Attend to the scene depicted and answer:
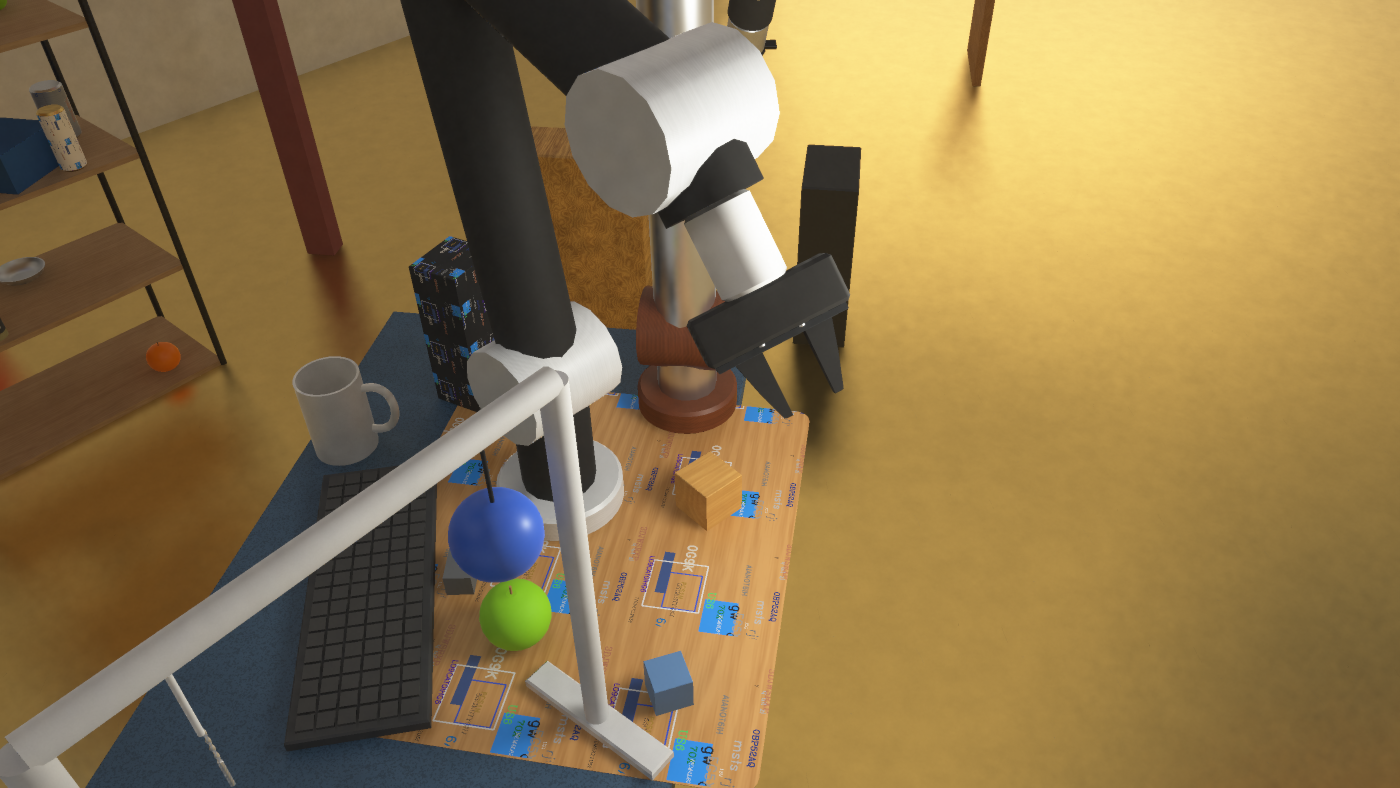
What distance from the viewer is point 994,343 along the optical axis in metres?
2.702

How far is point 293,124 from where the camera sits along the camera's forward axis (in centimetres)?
280.9

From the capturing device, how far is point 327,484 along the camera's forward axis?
3.906ft

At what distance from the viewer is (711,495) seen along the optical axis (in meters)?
1.116

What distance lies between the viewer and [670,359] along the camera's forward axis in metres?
1.218

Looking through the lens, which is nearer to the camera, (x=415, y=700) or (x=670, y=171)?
(x=670, y=171)

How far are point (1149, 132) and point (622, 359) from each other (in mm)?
2961

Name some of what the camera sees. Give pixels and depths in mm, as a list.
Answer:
- mug (340, 411): 1188 mm
- box (451, 317): 1219 mm

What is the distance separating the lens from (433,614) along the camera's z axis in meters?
1.055

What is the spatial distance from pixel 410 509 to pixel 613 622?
0.921ft

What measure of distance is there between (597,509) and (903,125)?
2936 mm

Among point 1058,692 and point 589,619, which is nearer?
point 589,619

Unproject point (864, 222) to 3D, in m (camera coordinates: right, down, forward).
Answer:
(0.511, -0.533, 3.190)

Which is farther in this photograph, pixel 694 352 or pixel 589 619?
pixel 694 352

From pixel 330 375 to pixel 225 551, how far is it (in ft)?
3.760

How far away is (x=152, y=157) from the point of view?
3.594m

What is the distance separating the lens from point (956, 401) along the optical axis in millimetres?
2522

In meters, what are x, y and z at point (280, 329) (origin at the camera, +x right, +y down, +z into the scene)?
(-1.139, -0.175, 2.791)
